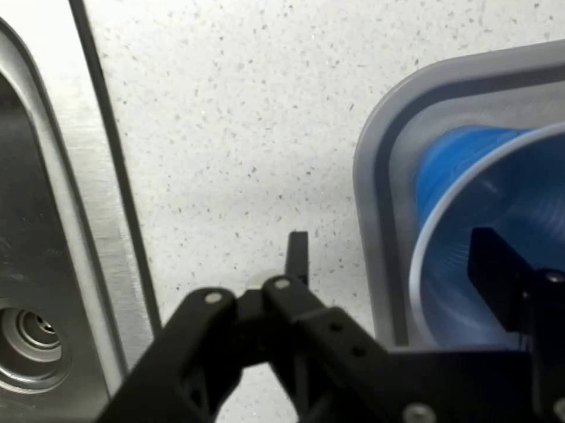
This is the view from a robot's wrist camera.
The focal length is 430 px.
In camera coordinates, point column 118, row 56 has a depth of 24.1 centimeters.
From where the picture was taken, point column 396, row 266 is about 25.6 centimeters away.
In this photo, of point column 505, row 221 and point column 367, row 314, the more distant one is point column 367, row 314.
